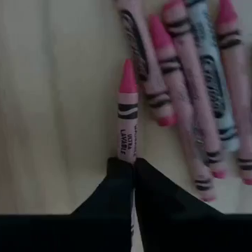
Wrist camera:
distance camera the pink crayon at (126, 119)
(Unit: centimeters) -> 9.0
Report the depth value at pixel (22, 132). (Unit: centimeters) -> 8.8
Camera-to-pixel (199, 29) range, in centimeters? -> 8.7
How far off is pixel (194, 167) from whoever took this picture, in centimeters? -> 10.3
